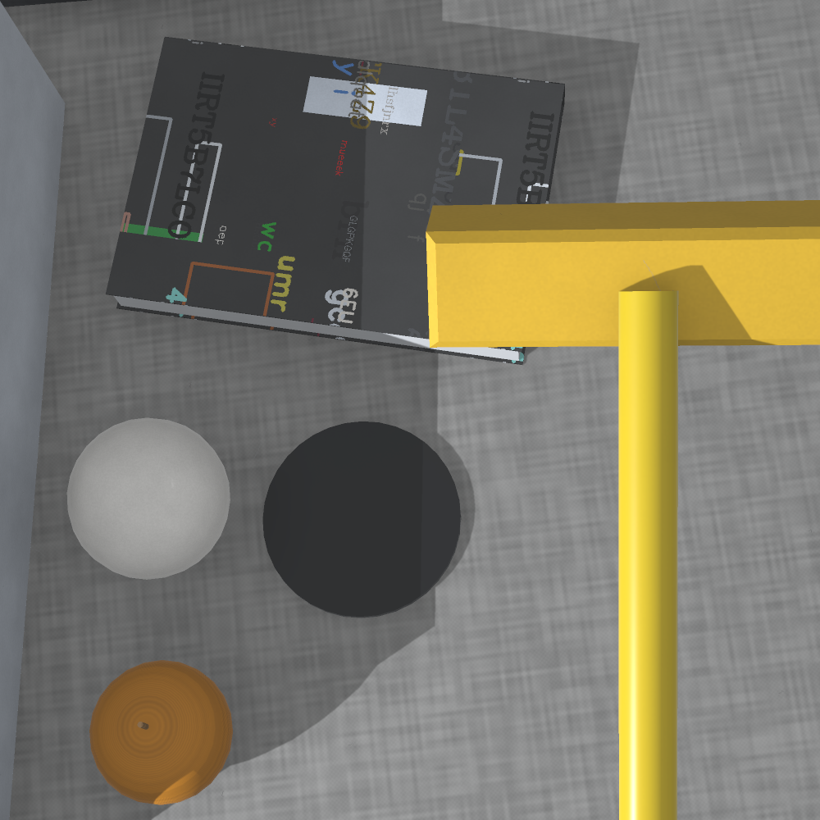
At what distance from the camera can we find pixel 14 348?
763mm

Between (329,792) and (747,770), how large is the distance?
0.19 meters

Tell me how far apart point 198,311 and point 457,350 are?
126 millimetres

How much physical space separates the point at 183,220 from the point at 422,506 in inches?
7.13

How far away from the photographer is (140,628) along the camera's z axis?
2.527 feet

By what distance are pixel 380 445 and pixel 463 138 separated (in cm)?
15.4

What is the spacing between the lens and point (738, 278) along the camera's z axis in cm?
33.3

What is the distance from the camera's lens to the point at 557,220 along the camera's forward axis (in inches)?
13.43

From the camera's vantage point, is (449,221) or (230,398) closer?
(449,221)

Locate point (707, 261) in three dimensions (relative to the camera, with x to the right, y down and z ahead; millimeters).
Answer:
(60, -30, 333)

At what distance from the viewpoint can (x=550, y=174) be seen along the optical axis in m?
0.81

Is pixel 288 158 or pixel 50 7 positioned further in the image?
pixel 50 7

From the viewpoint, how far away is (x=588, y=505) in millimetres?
768

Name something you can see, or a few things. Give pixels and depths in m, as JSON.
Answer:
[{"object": "coaster", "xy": [362, 519], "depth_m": 0.771}, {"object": "book", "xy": [318, 187], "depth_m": 0.798}]

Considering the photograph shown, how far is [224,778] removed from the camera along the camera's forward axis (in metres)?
0.75

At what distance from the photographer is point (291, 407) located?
79.3cm

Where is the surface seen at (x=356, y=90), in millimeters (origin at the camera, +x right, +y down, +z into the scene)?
(-26, -156, 811)

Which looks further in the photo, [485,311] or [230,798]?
[230,798]
